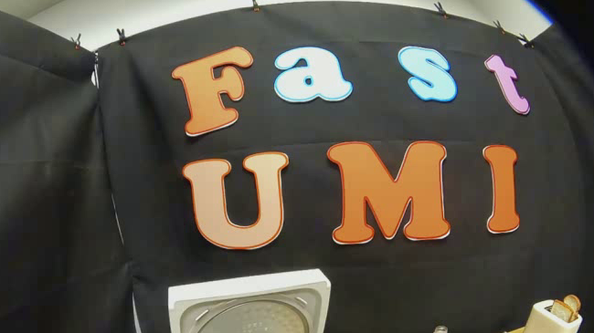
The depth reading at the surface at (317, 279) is 0.370 m.
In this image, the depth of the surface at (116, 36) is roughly 1.020 m.
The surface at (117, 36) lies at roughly 1.020 m from the camera.
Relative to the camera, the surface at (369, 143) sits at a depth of 0.836 m.
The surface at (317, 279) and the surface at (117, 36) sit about 1.329 m from each other.
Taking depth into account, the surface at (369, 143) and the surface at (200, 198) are 0.549 m apart.
